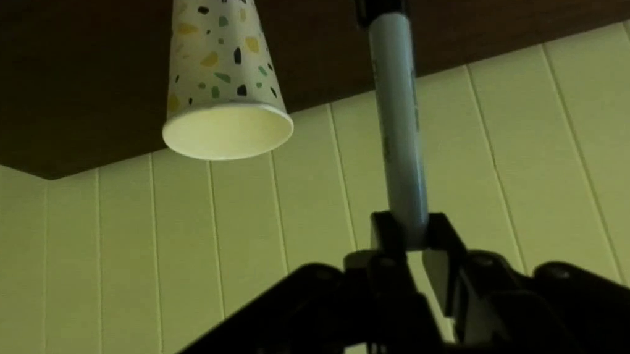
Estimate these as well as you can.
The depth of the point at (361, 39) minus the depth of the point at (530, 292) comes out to 33.3 centimetres.
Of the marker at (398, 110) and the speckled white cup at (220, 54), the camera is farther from the speckled white cup.
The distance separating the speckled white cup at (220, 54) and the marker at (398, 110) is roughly 18.8 centimetres.
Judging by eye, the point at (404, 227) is 15.6 centimetres from the camera.
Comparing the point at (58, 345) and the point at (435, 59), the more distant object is the point at (58, 345).
